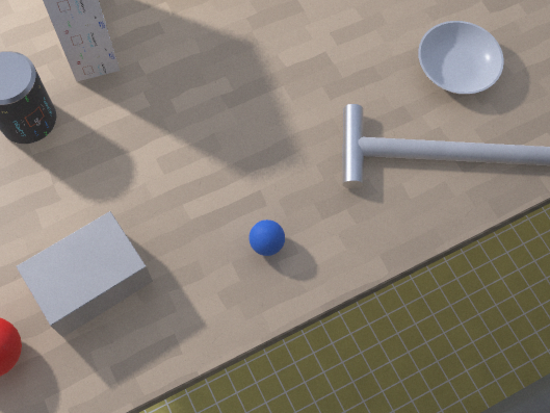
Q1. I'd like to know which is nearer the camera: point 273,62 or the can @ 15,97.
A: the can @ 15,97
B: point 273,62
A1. A

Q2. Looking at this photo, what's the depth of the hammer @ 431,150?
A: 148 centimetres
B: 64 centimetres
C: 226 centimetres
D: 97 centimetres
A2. D

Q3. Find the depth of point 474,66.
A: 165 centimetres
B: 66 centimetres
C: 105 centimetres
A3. C

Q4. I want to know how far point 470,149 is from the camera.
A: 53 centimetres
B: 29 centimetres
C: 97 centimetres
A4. C

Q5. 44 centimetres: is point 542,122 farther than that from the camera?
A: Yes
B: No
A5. A

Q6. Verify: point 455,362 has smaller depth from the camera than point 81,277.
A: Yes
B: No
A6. B

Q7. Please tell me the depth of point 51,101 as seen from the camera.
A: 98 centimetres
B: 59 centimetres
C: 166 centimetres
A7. A

